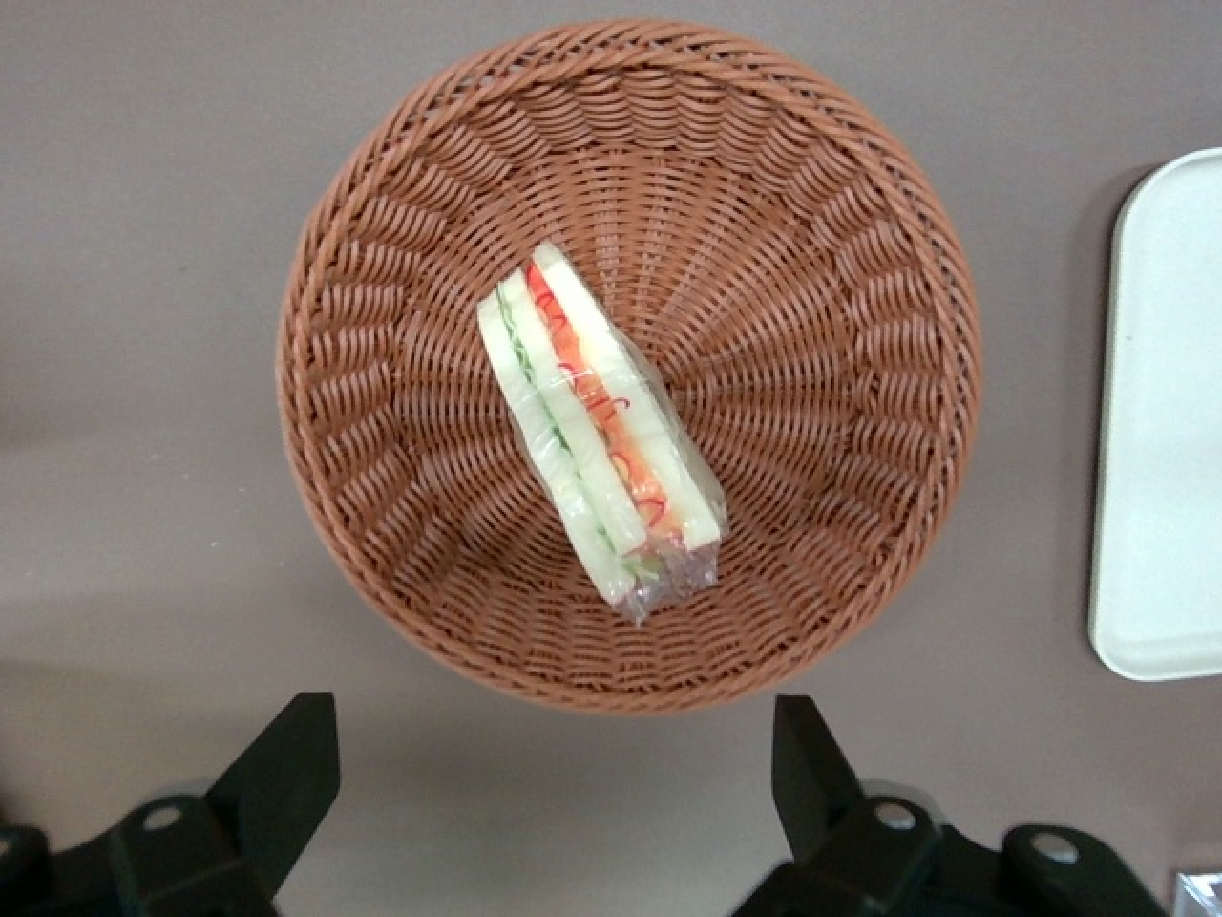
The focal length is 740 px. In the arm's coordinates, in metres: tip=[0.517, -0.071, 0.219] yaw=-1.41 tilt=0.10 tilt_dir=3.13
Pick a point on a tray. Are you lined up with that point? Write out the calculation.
Tray: at (1156, 421)
Going straight down, the gripper lands at: (584, 547)
Gap right in the picture ≈ 0.276 m
Gap up in the picture ≈ 0.019 m
Picture right, in the arm's axes = (cos(yaw), sin(yaw)) = (cos(-1.41), sin(-1.41)) = (0.160, -0.987)
Picture up, in the arm's axes = (-sin(yaw), cos(yaw)) = (0.987, 0.160)
Move = gap right * picture right + gap up * picture up = 0.276 * (0.160, -0.987) + 0.019 * (0.987, 0.160) = (0.063, -0.269) m
Goal = tip + move = (0.517, -0.071) + (0.063, -0.269) = (0.580, -0.340) m
Distance to move = sqrt(0.063^2 + (-0.269)^2) = 0.276 m
Lined up (within 0.02 m)? 0.276 >= 0.02, so no
